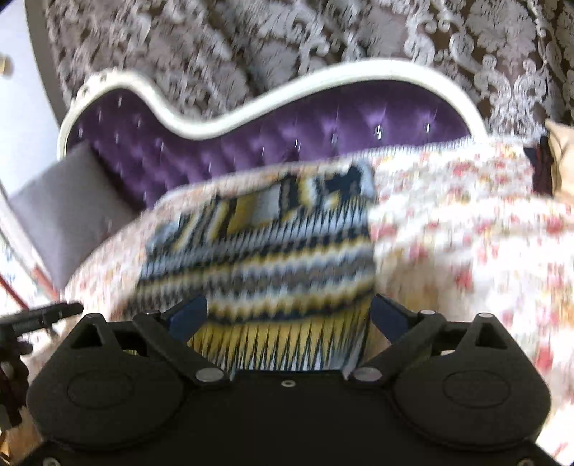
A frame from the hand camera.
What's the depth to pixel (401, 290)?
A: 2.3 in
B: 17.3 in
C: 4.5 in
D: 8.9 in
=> D
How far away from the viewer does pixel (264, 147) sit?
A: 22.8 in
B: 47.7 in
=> A
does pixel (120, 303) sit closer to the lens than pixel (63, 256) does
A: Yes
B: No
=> A
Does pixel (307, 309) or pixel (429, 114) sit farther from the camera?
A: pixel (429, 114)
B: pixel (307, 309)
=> A
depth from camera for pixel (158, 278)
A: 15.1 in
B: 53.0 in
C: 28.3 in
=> A
